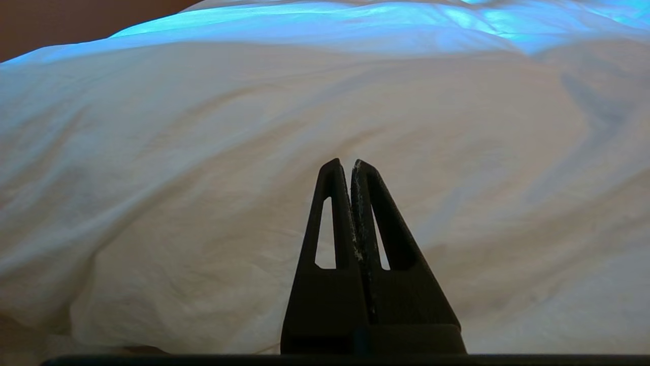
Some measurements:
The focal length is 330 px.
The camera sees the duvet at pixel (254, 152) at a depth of 0.35 m.
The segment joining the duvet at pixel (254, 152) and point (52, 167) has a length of 0.26 m.
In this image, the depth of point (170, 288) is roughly 0.36 m.
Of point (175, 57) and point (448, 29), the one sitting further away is point (448, 29).
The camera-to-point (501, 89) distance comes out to 0.39 m.
